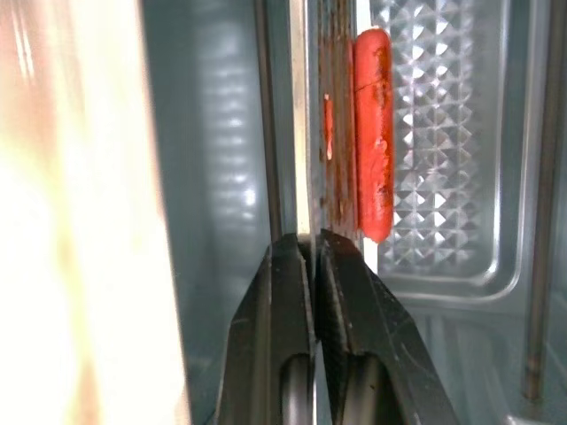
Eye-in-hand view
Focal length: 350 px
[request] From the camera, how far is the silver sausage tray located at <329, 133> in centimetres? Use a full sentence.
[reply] The camera sees the silver sausage tray located at <329, 133> at a depth of 10.1 centimeters.
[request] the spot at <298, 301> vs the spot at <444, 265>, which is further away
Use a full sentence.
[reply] Looking at the spot at <298, 301> and the spot at <444, 265>, the one further back is the spot at <444, 265>.
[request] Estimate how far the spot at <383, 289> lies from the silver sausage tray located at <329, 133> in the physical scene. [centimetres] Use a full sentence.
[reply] The vector from the silver sausage tray located at <329, 133> to the spot at <383, 289> has a length of 5.0 centimeters.
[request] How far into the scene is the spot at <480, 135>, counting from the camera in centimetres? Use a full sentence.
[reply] In this image, the depth of the spot at <480, 135> is roughly 28.1 centimeters.
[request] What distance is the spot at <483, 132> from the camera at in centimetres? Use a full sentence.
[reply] From the viewpoint of this photo, the spot at <483, 132> is 28.0 centimeters away.
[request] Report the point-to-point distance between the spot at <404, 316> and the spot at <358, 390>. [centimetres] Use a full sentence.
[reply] In the real scene, the spot at <404, 316> and the spot at <358, 390> are separated by 1.6 centimeters, point to point.
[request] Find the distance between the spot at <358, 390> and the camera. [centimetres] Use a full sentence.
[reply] The estimated depth of the spot at <358, 390> from the camera is 6.1 centimeters.
